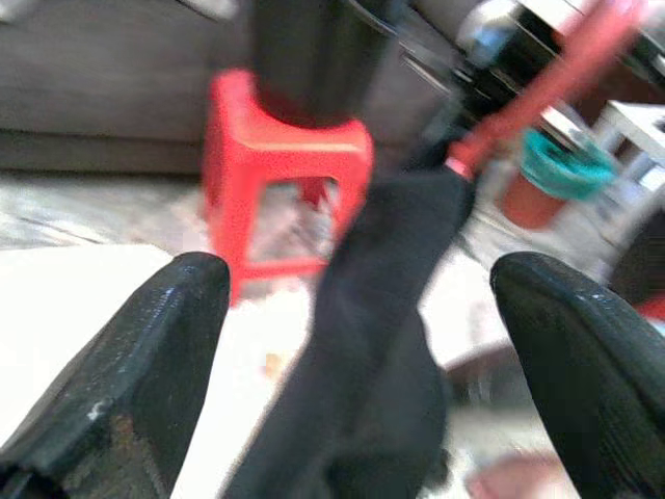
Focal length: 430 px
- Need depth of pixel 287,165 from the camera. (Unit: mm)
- ~757 millimetres
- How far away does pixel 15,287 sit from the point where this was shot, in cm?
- ~83.6 centimetres
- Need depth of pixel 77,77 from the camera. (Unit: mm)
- ~828 millimetres
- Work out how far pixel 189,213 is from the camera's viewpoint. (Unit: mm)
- ~1059 millimetres
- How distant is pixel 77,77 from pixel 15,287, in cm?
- ~43.8 centimetres
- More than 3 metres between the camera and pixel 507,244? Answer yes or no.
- no
